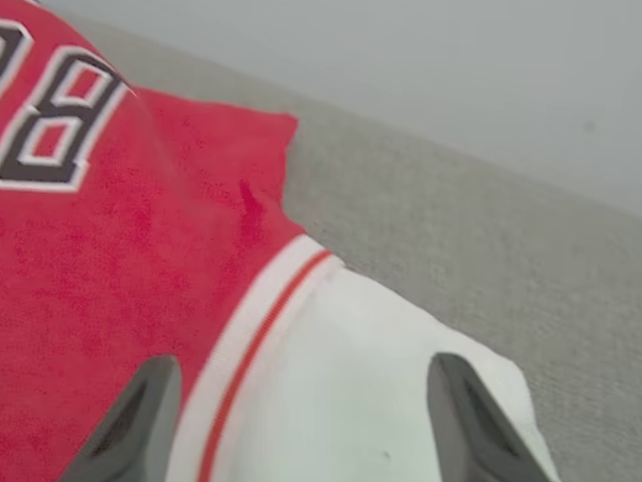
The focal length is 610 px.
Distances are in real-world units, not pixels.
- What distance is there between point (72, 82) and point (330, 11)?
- 0.263m
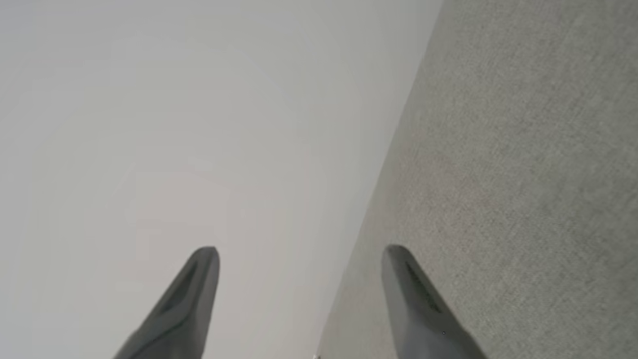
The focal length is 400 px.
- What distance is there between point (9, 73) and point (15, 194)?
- 0.197m
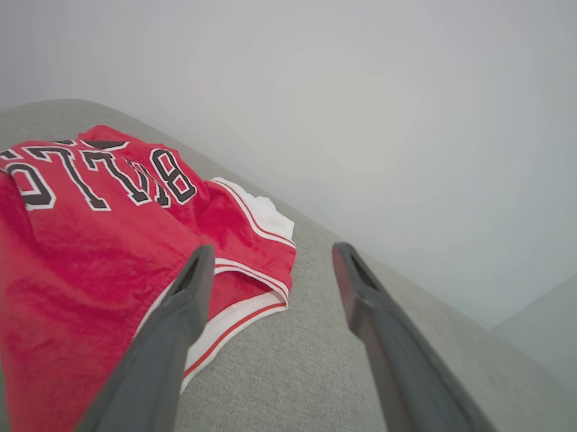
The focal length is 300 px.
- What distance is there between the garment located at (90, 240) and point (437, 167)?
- 0.574m
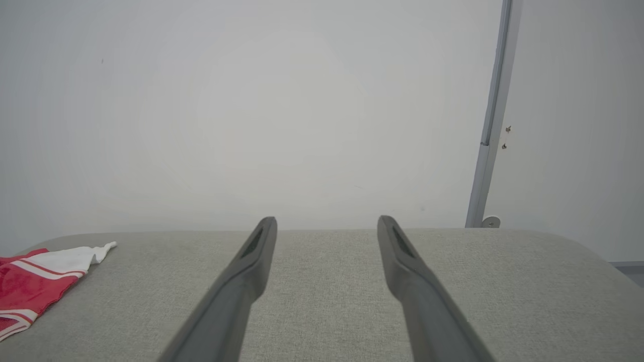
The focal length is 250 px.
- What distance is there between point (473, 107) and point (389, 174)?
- 0.210m
